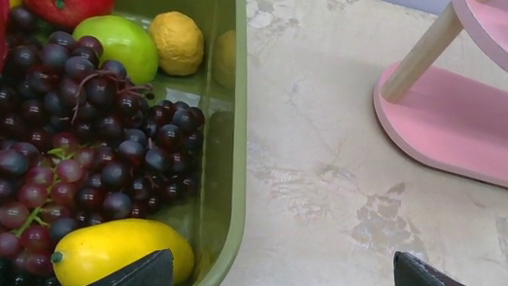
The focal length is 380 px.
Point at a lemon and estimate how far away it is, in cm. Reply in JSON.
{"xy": [176, 36], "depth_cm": 37.4}
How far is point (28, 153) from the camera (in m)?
0.28
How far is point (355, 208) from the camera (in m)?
0.45
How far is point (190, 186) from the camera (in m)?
0.34
